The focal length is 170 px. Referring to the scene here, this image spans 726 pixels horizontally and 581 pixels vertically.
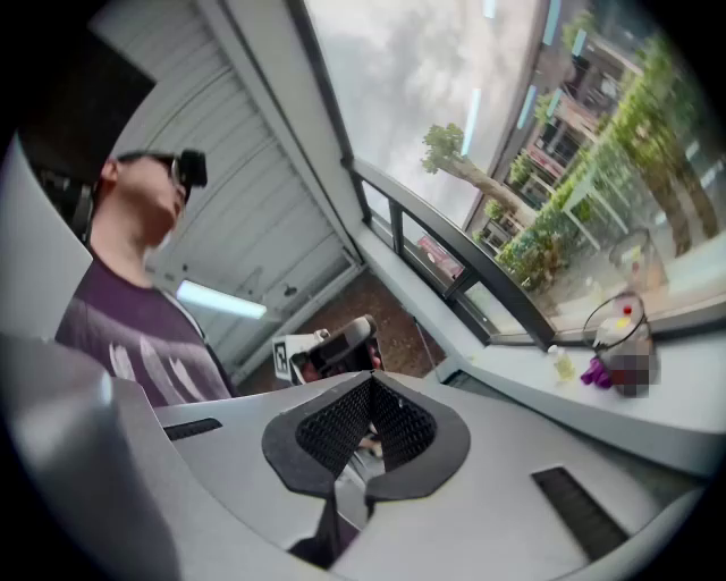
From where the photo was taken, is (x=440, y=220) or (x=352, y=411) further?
(x=440, y=220)

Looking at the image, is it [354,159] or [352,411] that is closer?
[352,411]

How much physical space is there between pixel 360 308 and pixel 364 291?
26.6 cm

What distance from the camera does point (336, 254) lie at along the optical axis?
2.353 metres

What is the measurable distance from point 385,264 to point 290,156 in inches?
49.78

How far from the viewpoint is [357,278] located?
2.629 m

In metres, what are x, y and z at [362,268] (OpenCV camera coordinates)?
(-0.047, -0.314, 2.569)

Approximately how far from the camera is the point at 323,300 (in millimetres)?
2567

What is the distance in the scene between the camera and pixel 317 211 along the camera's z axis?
5.680 feet

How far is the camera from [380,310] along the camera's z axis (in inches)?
97.89

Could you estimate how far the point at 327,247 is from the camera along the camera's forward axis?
7.125 feet

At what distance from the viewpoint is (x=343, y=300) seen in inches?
103.08

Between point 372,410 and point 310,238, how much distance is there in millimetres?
2073

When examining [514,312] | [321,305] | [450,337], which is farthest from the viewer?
[321,305]

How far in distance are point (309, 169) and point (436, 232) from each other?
3.406 ft

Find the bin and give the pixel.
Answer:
(625, 337)

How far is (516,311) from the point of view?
0.737 metres

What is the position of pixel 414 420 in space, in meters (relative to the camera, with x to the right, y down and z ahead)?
(0.023, 0.061, 0.066)
